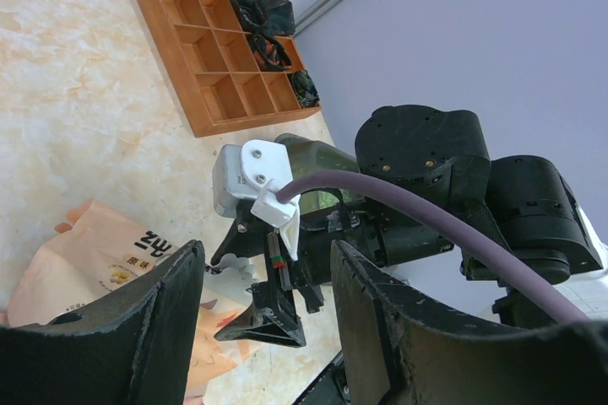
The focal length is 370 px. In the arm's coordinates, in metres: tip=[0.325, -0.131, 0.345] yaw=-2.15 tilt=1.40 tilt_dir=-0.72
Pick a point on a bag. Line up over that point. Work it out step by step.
Bag: at (103, 251)
Going straight down, the gripper lands at: (57, 334)
Gap right in the image ~ -0.006 m (measured parallel to the ground, though from here the point appears right of the landing spot)
Gap up in the image ~ 0.057 m
Image right, in the arm's axes = (cos(yaw), sin(yaw)) = (cos(-2.15), sin(-2.15)) = (-0.547, -0.837)
Image up, in the arm's axes = (-sin(yaw), cos(yaw)) = (0.837, -0.547)
Move = gap right * image right + gap up * image up = -0.006 * (-0.547, -0.837) + 0.057 * (0.837, -0.547) = (0.051, -0.026) m
Target = tip + move = (0.325, -0.131) + (0.051, -0.026) = (0.376, -0.157) m
Length of the move = sqrt(0.051**2 + (-0.026)**2) = 0.057 m
Lined up already (within 0.02 m)? 0.057 >= 0.02, so no
